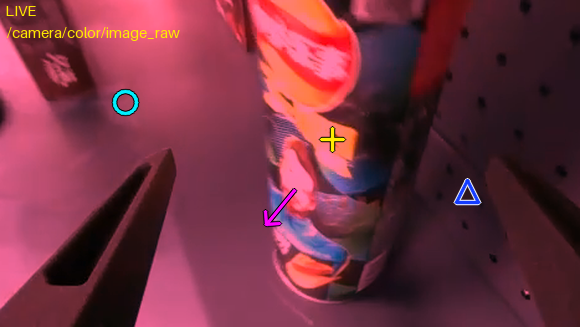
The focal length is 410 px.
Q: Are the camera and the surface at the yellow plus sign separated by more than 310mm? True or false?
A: false
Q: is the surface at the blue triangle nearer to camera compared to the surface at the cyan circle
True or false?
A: true
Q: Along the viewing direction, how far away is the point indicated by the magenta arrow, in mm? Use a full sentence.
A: The range from the camera to the point indicated by the magenta arrow is 270mm.
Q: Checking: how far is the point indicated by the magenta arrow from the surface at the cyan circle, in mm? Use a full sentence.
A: As the crow flies, the point indicated by the magenta arrow to the surface at the cyan circle is 156mm.
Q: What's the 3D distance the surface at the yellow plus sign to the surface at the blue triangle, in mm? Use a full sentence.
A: A straight line from the surface at the yellow plus sign to the surface at the blue triangle would be 135mm long.
